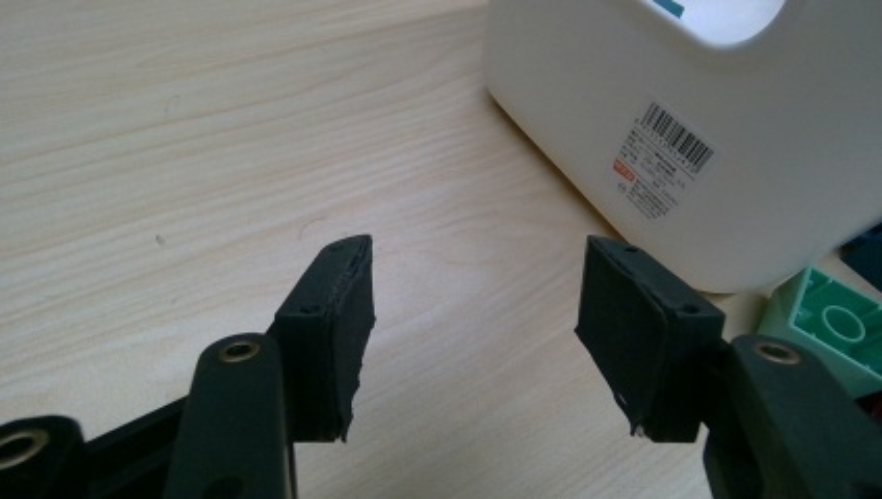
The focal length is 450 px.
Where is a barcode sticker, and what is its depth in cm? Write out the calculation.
Pixel: (662, 161)
Opposite edges: (625, 139), (690, 188)
Size in pixels = sqrt((690 - 625)**2 + (188 - 139)**2) = 81 px
Real size ~ 2.7 cm
Depth = focal length * real size / size in pixels = 450 * 2.7 / 81 = 15.0 cm
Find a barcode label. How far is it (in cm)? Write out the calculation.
Pixel: (660, 121)
Opposite edges: (649, 111), (705, 163)
Size in pixels = sqrt((705 - 649)**2 + (163 - 111)**2) = 76 px
Real size ~ 2.3 cm
Depth = focal length * real size / size in pixels = 450 * 2.3 / 76 = 13.6 cm
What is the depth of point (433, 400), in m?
0.146
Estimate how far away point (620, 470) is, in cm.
13.8
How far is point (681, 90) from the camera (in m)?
0.128
